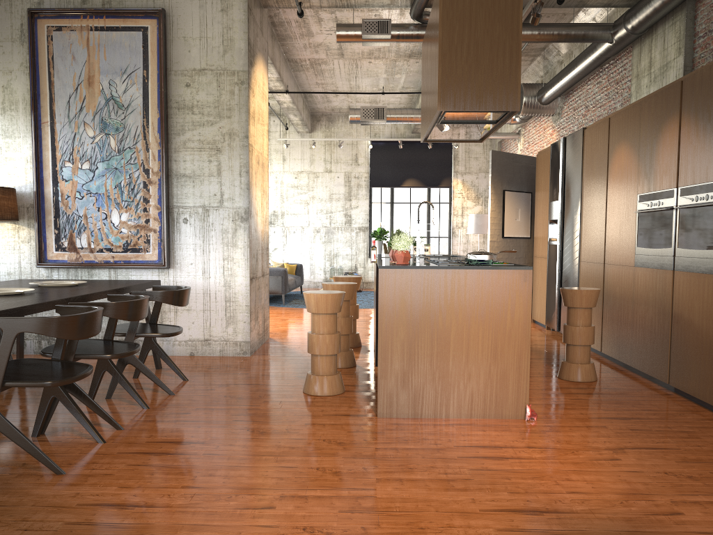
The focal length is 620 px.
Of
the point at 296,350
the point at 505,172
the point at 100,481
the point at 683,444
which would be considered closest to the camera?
the point at 100,481

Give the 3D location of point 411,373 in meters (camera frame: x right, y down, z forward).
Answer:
(0.45, 0.71, 5.08)

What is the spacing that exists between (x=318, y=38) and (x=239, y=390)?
8.07 meters

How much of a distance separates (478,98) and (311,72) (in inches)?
388

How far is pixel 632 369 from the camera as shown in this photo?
700 centimetres

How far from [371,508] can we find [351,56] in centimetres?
1114

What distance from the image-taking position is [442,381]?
16.7 ft

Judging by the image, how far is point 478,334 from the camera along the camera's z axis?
5.04 meters

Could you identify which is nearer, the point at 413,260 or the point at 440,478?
the point at 440,478

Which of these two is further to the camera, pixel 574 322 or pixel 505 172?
pixel 505 172

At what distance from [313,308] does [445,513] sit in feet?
9.21

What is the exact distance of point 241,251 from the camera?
7665 millimetres

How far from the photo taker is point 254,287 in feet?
26.3

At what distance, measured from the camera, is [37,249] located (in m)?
7.58

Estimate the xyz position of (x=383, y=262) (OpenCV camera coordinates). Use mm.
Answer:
(244, -222, 5607)

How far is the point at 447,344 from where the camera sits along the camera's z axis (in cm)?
505

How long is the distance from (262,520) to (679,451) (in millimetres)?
2980

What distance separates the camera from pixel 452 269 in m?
5.00

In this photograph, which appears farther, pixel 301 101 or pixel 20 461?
pixel 301 101

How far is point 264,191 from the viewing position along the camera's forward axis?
8762mm

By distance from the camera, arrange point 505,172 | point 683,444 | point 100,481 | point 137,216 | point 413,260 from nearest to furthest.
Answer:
point 100,481
point 683,444
point 413,260
point 137,216
point 505,172

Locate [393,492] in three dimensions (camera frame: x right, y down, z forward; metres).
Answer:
(0.21, 1.19, 3.60)

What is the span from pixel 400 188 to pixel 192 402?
46.1 feet
